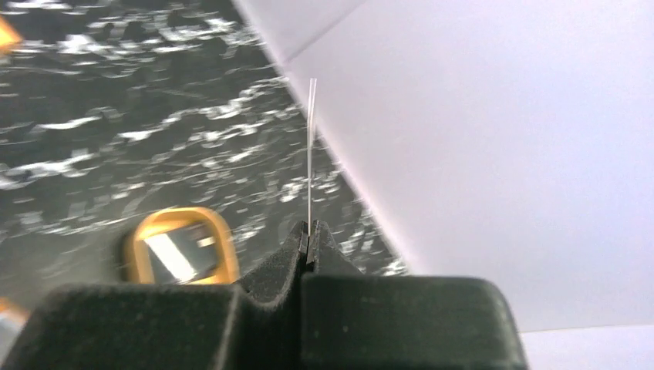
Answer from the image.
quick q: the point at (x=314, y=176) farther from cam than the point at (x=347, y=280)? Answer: yes
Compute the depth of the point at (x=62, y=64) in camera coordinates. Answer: Around 38 cm.
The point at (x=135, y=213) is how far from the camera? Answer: The point at (x=135, y=213) sits about 38 cm away.
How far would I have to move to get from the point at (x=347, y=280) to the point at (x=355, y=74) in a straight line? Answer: It's about 66 cm.
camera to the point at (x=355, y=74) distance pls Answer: The point at (x=355, y=74) sits about 65 cm away.
